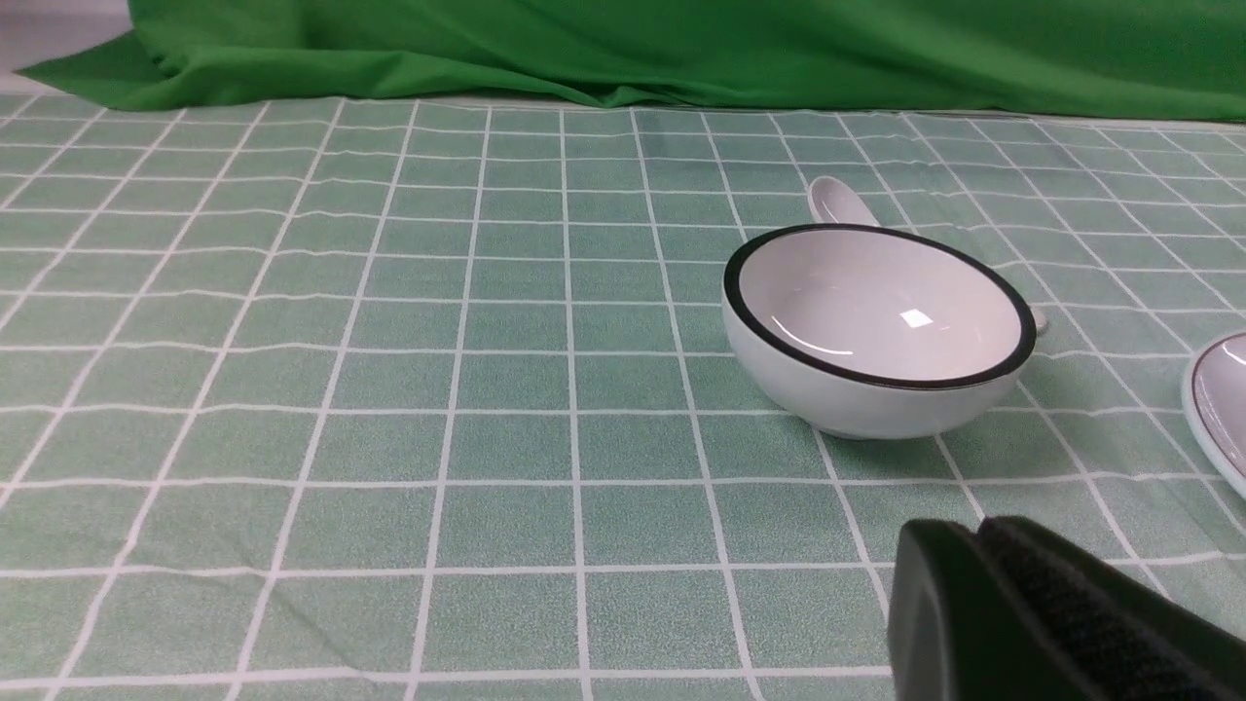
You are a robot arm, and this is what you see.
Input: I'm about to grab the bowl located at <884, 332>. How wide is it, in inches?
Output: 4.4 inches
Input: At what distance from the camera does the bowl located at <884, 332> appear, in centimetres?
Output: 36.1 centimetres
